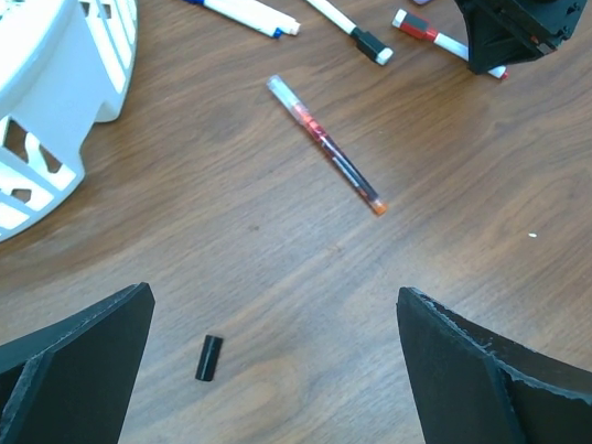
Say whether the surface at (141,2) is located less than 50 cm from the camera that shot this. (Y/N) Y
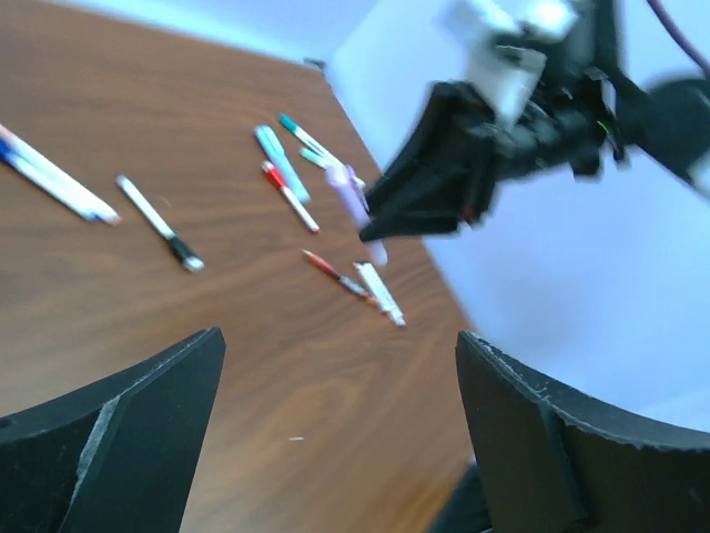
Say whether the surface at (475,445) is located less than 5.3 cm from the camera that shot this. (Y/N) N
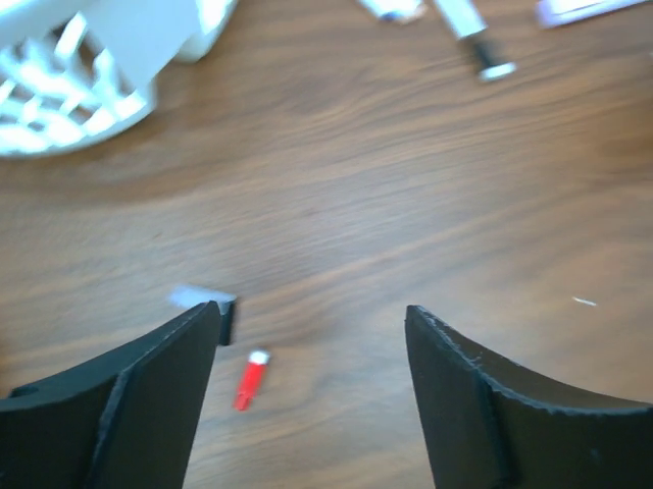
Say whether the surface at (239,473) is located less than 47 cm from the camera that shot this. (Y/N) Y
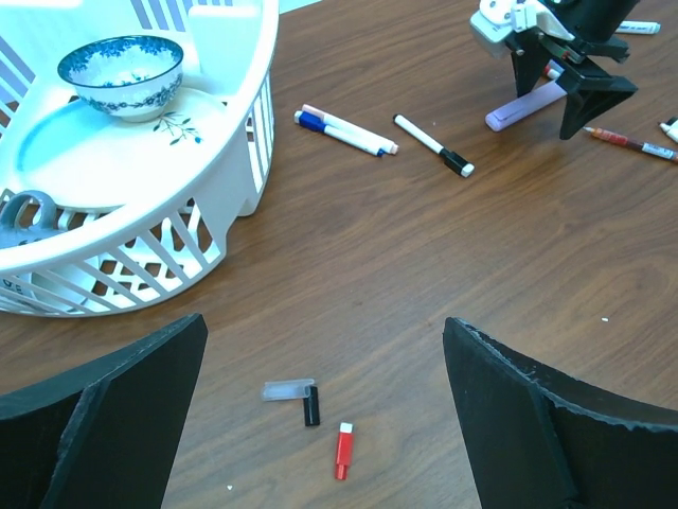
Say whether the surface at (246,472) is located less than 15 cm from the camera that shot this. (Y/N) N
